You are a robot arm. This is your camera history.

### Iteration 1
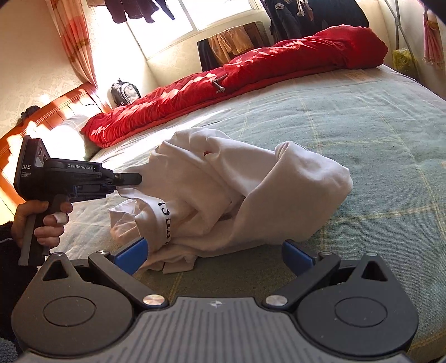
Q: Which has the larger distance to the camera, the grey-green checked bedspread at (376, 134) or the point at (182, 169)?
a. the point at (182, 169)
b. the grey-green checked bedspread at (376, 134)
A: b

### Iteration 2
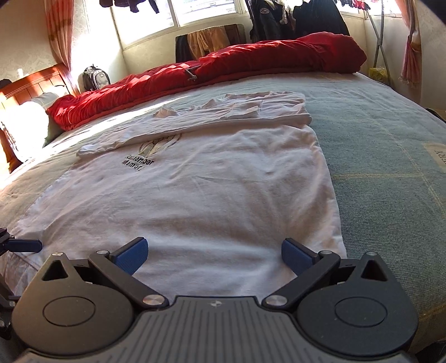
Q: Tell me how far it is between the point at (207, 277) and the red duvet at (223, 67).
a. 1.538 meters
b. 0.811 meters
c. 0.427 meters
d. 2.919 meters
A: b
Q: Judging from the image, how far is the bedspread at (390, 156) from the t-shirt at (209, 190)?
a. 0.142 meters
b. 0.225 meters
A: b
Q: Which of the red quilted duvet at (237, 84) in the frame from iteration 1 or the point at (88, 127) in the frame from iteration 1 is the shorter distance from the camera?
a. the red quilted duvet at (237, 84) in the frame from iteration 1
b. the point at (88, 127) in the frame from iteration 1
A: a
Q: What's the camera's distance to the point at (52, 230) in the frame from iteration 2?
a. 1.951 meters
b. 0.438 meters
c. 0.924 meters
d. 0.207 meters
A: d
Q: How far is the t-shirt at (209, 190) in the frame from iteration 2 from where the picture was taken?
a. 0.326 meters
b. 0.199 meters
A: b
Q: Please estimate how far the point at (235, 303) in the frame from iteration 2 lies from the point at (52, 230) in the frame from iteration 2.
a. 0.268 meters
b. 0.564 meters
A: a
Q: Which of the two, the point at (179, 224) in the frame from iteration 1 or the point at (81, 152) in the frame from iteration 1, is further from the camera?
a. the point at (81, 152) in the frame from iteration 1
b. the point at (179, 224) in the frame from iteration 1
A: a
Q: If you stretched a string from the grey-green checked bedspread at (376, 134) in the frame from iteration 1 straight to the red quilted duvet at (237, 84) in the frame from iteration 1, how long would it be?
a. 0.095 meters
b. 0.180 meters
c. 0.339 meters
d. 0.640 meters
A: d
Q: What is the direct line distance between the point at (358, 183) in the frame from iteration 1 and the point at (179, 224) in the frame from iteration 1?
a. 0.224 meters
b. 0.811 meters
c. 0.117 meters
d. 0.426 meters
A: a
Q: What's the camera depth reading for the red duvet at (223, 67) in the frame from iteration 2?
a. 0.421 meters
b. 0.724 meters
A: b
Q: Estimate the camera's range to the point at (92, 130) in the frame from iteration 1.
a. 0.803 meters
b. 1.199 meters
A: b
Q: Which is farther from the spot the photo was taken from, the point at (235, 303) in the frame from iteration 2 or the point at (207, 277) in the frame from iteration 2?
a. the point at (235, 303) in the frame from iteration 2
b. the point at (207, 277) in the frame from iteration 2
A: b
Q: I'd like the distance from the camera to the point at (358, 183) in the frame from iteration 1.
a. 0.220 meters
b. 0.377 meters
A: a
